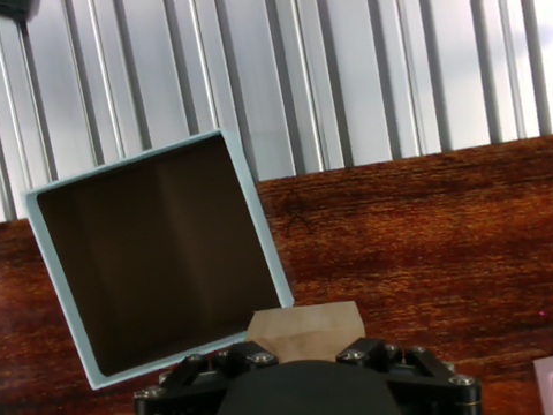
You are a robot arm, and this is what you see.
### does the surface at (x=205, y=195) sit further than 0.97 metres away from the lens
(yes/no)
No.

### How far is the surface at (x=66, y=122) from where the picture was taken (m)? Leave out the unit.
0.440

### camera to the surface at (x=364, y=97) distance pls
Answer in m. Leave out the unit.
0.421

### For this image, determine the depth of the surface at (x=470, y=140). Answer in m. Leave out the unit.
0.416

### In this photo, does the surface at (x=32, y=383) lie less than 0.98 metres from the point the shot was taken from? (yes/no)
Yes.

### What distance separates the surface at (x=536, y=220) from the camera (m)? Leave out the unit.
0.416

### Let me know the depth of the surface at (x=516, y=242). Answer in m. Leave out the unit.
0.418

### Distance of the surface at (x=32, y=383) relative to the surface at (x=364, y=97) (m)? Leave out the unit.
0.367

